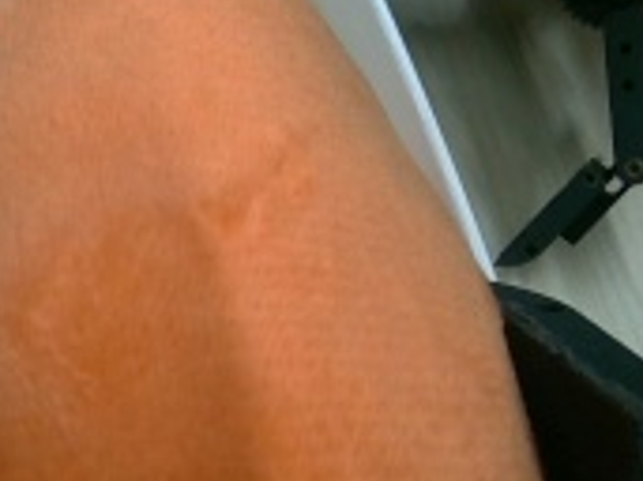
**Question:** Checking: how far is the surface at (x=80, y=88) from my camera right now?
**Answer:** 76 mm

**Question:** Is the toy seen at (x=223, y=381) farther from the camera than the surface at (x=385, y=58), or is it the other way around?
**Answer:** the surface at (x=385, y=58)

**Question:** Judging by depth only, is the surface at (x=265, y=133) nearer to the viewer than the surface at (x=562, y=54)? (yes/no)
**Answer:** yes

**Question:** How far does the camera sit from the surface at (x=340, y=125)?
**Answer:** 82 mm

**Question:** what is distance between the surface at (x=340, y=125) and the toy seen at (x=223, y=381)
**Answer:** 30 mm

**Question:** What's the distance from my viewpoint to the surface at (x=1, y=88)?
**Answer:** 78 mm

